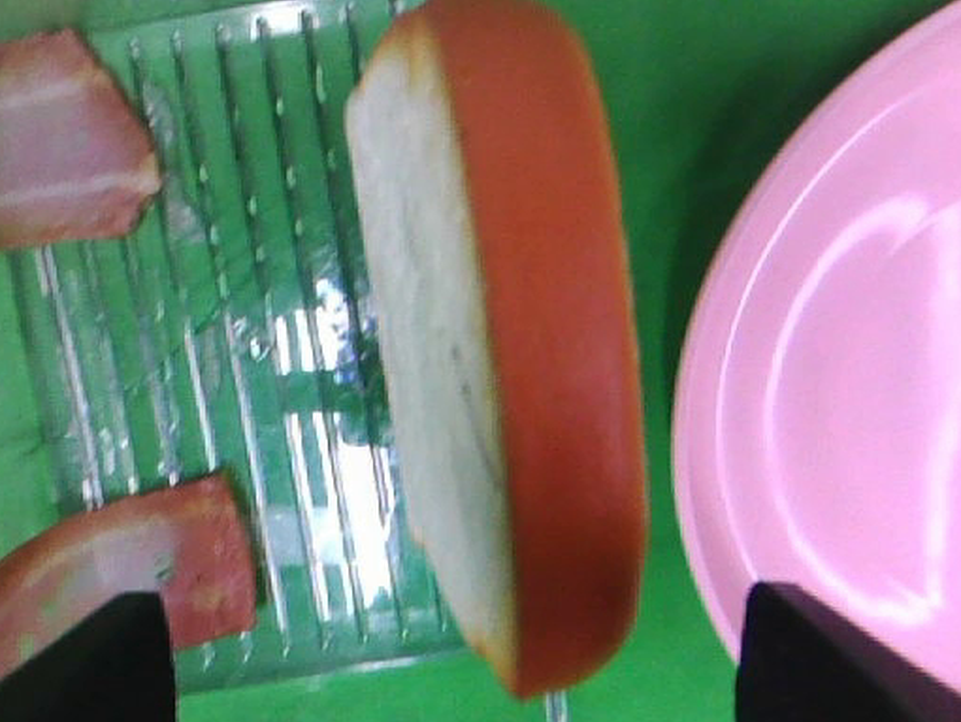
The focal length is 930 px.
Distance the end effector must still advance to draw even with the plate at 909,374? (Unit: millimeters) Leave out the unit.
122
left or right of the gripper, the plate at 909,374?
right
